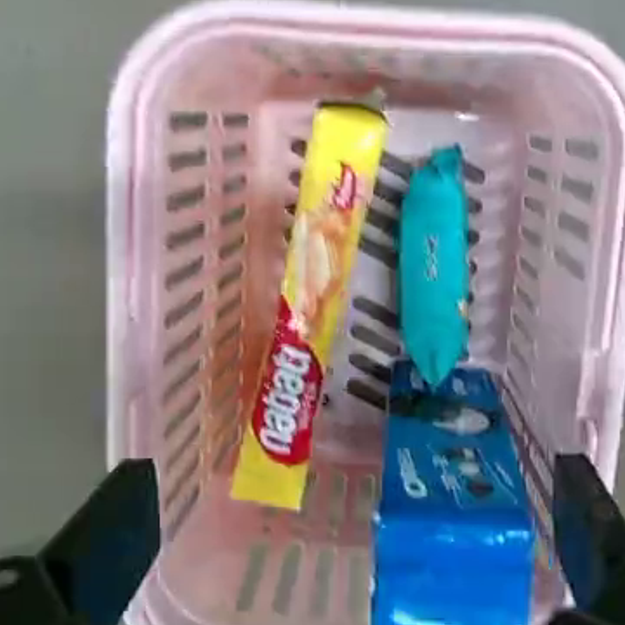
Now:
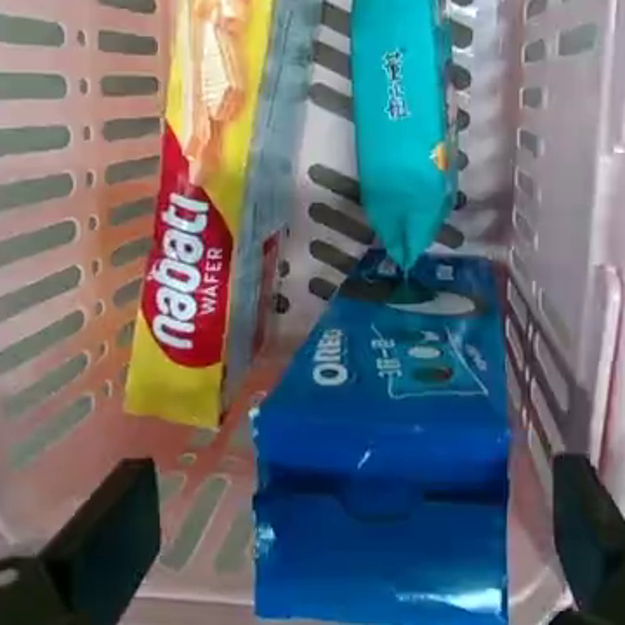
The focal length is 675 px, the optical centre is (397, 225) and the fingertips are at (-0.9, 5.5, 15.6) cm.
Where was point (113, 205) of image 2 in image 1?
[218, 338]
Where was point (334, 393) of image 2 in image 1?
[423, 504]
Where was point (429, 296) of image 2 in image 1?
[454, 411]
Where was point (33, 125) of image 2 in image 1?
[189, 297]
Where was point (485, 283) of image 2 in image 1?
[489, 395]
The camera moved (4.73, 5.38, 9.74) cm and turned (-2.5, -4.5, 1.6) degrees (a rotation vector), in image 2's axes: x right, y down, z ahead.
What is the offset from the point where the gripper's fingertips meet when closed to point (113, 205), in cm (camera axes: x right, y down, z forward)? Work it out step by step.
Same point in image 1: (218, 338)
Lens distortion: small
Corrected for the turn = (218, 338) rotated by (2.5, 4.5, -1.6) degrees = (277, 310)
Disparity in x = 277 - 113 = 164 px
Pixels from centre = 277 - 397 = -120 px
Depth = (focal length * move right - pixels from centre * move ahead) / disparity = (675 * 4.73 - (-120) * 9.74) / 164 = (3192.75 - (-1168.8)) / 164 = 4361.55 / 164 = 26.6 cm
Right of the camera = (x - centre x) * depth / focal length = (113 - 397) * 26.6 / 675 = -11.2 cm
Down from the camera = (y - centre y) * depth / focal length = (205 - 225) * 26.6 / 675 = -0.8 cm
Offset = (right, down, depth) - fingertips = (-11.2, -0.8, 26.6) - (-0.9, 5.5, 15.6) = (-10.3, -6.3, 11.0) cm
If I closed now, would that point be between the fingertips? no
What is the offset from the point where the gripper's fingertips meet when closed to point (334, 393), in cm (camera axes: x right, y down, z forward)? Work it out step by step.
Same point in image 1: (423, 504)
Lens distortion: small
Corrected for the turn = (423, 504) rotated by (2.5, 4.5, -1.6) degrees = (483, 470)
Disparity in x = 483 - 334 = 149 px
Pixels from centre = 483 - 397 = 86 px
Depth = (focal length * move right - pixels from centre * move ahead) / disparity = (675 * 4.73 - 86 * 9.74) / 149 = (3192.75 - 837.64) / 149 = 2355.11 / 149 = 15.8 cm
Right of the camera = (x - centre x) * depth / focal length = (334 - 397) * 15.8 / 675 = -1.5 cm
Down from the camera = (y - centre y) * depth / focal length = (393 - 225) * 15.8 / 675 = 3.9 cm
Offset = (right, down, depth) - fingertips = (-1.5, 3.9, 15.8) - (-0.9, 5.5, 15.6) = (-0.6, -1.6, 0.2) cm
If I closed now, would that point be between the fingertips? maybe
